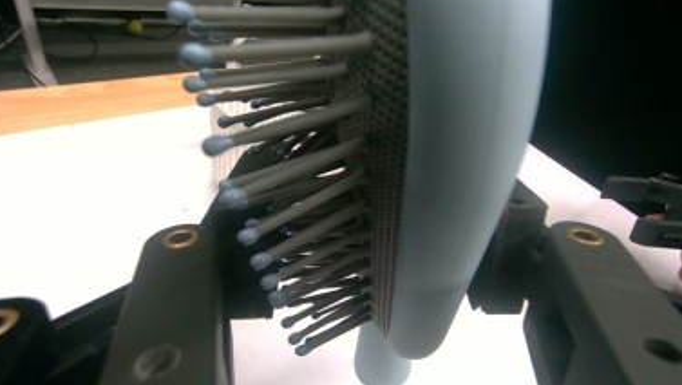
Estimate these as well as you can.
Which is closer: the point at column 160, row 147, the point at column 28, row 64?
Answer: The point at column 160, row 147.
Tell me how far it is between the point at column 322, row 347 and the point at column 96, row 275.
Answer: 159 mm.
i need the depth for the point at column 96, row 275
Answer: 260 mm.
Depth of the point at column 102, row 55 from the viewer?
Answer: 1636 mm.
